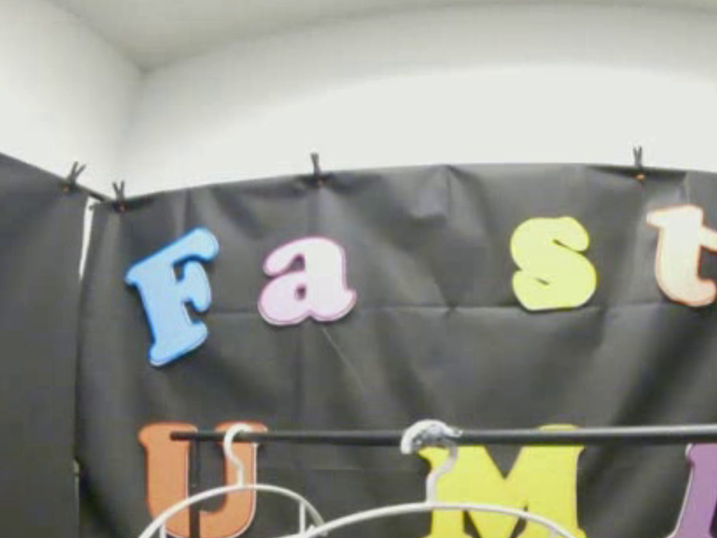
[request] checking depth order, the surface at x=689, y=102 or the surface at x=521, y=269 nearer the camera?
A: the surface at x=689, y=102 B: the surface at x=521, y=269
[reply] B
[request] How far back from the lens is the surface at x=407, y=396?
A: 1074 millimetres B: 519 millimetres
[reply] A
[request] What's the z-distance of the surface at x=707, y=281 from the camera?
A: 163 millimetres B: 563 millimetres C: 1044 millimetres D: 303 millimetres
[reply] C
[request] how far behind the surface at x=72, y=219, depth-wise, is the surface at x=381, y=95?
A: 379 millimetres B: 682 millimetres C: 1224 millimetres
[reply] B
[request] Give me the depth of the surface at x=60, y=477.
A: 2194 millimetres B: 1014 millimetres C: 1492 millimetres
[reply] B
[request] distance from the surface at x=407, y=396 to the surface at x=707, y=281?
A: 143 millimetres B: 244 millimetres C: 711 millimetres D: 417 millimetres
[reply] C
[request] So how far is the surface at x=381, y=95 from the surface at x=521, y=269?
A: 1112 millimetres B: 2043 millimetres
[reply] A
